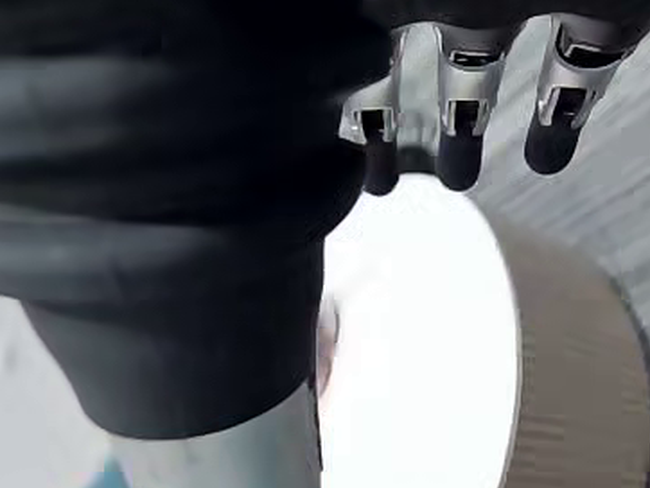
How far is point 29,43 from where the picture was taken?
43 mm

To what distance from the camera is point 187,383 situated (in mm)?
61

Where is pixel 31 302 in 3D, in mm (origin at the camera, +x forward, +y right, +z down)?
(67, -34, 7)

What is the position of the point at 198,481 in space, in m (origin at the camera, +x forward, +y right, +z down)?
(0.071, -0.017, 0.031)

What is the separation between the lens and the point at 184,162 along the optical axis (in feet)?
0.15

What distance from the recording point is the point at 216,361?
2.28 inches

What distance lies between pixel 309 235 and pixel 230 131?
0.042 ft

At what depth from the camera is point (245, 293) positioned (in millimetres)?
53

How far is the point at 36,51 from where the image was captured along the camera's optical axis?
0.04 metres

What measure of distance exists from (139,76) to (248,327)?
0.99 inches

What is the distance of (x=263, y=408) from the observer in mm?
66

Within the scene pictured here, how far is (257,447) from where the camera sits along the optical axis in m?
0.07

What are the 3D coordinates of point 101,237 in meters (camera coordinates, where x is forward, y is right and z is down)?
(0.050, -0.019, 0.000)

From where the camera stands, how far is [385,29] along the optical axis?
0.177 feet

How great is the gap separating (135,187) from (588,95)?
0.13 m

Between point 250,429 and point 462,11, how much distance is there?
0.201 feet
